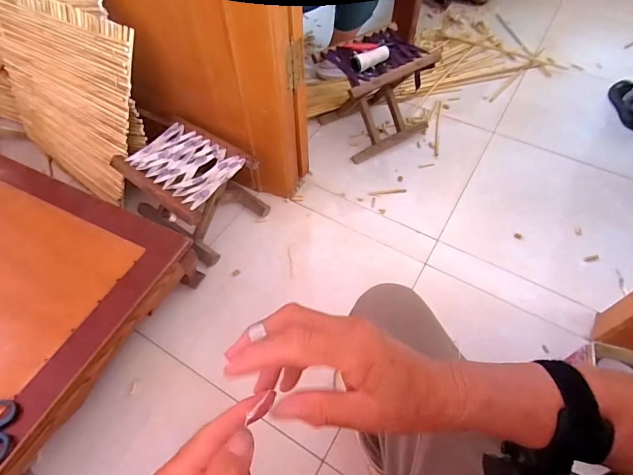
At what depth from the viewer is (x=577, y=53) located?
1.344 metres

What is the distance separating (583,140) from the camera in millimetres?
1200

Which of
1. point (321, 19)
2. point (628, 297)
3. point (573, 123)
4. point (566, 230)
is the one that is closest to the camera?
point (628, 297)

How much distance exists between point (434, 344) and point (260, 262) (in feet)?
1.916

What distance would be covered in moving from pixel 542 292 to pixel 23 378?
3.339 ft

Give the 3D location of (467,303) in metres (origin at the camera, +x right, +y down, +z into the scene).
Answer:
(0.333, 0.145, 0.841)

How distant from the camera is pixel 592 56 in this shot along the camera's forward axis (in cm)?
132.7

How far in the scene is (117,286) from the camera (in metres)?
0.711

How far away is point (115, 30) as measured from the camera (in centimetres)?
76.2

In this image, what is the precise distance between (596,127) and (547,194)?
377 millimetres

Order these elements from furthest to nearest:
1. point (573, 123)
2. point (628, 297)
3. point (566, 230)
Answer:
point (573, 123), point (566, 230), point (628, 297)

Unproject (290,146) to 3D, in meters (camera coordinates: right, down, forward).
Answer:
(-0.063, -0.221, 0.925)

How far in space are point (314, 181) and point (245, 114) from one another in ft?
0.950

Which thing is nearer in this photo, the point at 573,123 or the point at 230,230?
the point at 230,230

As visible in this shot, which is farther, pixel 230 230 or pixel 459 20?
pixel 459 20

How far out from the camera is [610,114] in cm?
115.5

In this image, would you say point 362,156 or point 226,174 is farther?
point 362,156

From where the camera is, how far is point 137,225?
786mm

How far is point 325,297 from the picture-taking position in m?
0.892

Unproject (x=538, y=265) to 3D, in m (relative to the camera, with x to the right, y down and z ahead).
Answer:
(0.548, 0.069, 0.942)

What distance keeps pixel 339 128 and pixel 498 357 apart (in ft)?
2.531

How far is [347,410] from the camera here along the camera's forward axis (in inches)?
8.67

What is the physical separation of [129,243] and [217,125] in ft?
1.206
